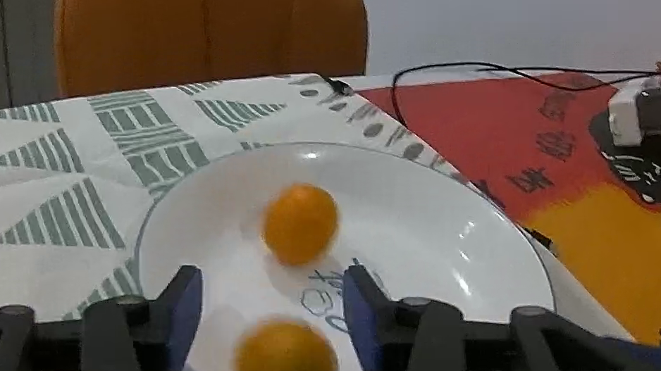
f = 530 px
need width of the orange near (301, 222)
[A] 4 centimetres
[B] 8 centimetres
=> A
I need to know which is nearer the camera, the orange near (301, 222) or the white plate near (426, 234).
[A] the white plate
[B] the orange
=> B
